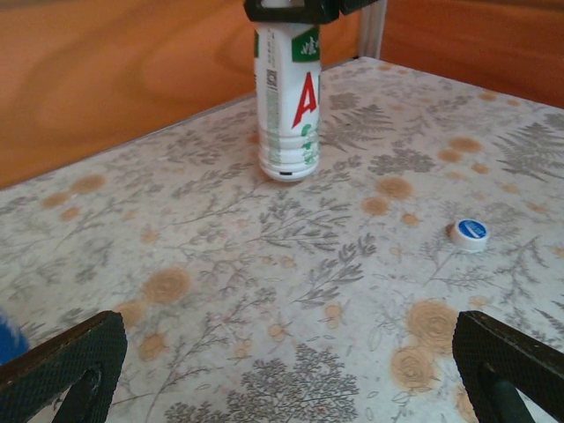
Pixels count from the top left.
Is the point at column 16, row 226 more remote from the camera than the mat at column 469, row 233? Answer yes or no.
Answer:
yes
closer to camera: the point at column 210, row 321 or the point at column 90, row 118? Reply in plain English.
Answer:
Pretty sure it's the point at column 210, row 321.
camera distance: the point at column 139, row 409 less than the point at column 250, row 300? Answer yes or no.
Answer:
yes
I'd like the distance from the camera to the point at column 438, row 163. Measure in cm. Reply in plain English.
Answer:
About 42.1 centimeters from the camera.
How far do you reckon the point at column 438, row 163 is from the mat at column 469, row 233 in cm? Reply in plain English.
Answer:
I get 13.8 centimeters.
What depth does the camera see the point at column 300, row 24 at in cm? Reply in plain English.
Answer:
That's 24.8 centimeters.
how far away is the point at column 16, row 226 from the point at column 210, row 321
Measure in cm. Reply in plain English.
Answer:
Around 25.2 centimeters, point to point.
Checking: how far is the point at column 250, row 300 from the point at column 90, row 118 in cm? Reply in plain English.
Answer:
They're about 37.8 centimeters apart.
